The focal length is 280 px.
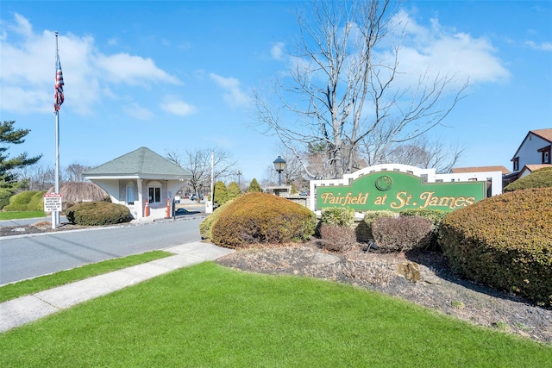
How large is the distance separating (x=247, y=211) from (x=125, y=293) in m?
3.58

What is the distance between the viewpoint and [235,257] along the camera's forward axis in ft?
21.5

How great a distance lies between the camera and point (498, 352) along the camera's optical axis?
2.84 metres

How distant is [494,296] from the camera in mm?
4109

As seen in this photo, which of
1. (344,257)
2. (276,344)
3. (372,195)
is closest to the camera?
(276,344)

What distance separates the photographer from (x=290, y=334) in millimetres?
3223

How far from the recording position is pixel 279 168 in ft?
35.0

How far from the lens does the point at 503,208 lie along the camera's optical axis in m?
4.56

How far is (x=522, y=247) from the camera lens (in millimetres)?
3713

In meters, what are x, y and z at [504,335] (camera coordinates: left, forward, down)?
(-2.60, 3.14, 1.73)

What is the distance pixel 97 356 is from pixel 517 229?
18.4ft

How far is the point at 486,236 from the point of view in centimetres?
420

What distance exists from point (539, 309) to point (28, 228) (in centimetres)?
1730

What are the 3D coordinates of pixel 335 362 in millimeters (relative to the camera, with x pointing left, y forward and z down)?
(-584, 2723, 1765)

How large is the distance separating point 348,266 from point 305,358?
9.35 ft

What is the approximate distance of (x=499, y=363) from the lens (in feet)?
8.80

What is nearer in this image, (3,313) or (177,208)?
(3,313)

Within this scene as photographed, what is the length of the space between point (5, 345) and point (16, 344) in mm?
114

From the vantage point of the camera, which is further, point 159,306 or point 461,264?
point 461,264

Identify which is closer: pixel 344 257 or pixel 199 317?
pixel 199 317

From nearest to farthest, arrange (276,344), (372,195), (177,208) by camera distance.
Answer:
(276,344) → (372,195) → (177,208)

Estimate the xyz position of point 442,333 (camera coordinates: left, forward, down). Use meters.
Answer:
(-1.94, 3.21, 1.74)

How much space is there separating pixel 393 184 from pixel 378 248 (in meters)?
2.05
